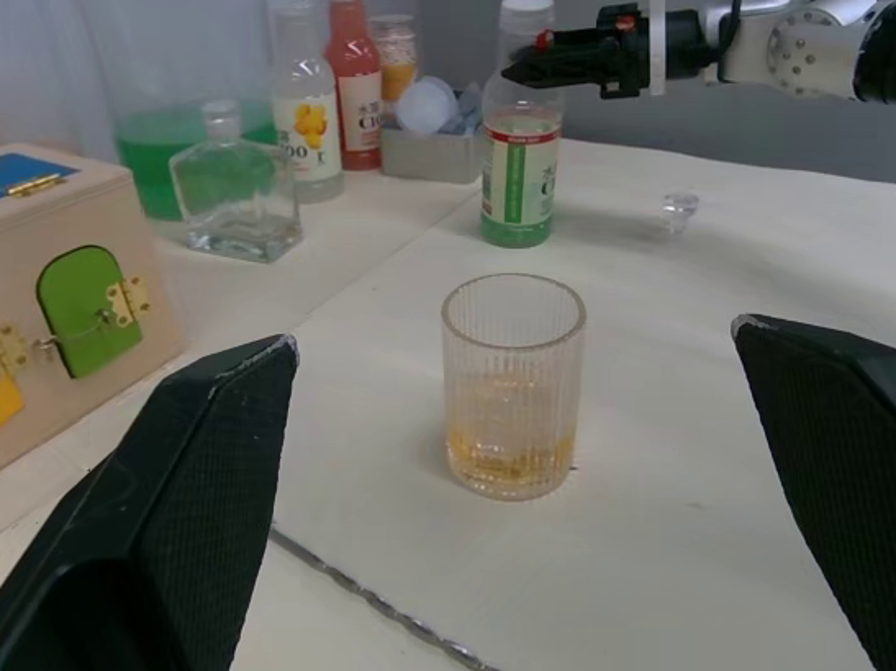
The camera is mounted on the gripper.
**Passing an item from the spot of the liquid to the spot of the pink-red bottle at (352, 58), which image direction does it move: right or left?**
Left

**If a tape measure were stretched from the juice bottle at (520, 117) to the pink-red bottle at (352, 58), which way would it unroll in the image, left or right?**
Left

